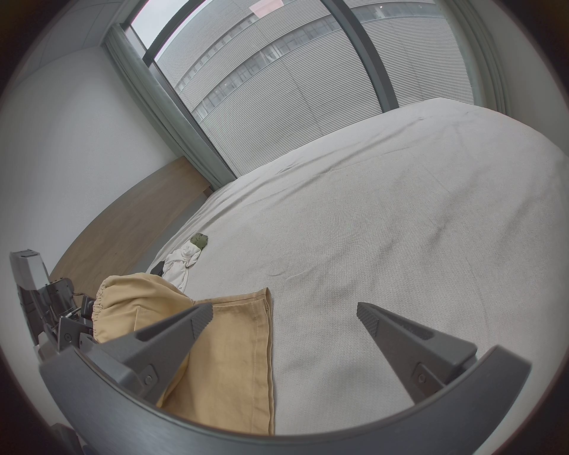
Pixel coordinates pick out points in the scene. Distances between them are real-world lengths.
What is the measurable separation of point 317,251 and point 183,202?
1256 millimetres

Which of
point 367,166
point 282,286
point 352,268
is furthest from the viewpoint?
point 367,166

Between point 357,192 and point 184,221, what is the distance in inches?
50.11

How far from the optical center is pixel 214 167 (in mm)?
1230

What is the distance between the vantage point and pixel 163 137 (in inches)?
41.18

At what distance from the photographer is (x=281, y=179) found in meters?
0.566

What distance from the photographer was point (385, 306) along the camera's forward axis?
4.81 inches

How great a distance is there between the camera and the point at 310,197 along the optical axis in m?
0.358

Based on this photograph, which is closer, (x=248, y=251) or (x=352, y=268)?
(x=352, y=268)

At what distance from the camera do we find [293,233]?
289mm

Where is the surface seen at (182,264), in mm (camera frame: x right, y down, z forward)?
(-322, 114, 430)

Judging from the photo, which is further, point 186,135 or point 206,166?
point 206,166

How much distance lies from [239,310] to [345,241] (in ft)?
0.620

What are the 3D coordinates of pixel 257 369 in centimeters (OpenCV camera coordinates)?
(-3.0, 16.0, 13.5)

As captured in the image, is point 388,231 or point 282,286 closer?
point 388,231

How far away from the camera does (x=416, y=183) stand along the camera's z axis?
204 millimetres

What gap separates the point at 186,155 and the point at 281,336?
1519 millimetres

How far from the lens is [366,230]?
0.665 feet

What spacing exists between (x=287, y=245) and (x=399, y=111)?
90.3cm

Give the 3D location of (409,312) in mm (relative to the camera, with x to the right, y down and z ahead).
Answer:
(114, 76, 105)

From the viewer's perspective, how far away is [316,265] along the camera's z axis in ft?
0.682

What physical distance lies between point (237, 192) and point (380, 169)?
0.732m

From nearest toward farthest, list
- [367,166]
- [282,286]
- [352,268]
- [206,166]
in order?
1. [352,268]
2. [282,286]
3. [367,166]
4. [206,166]
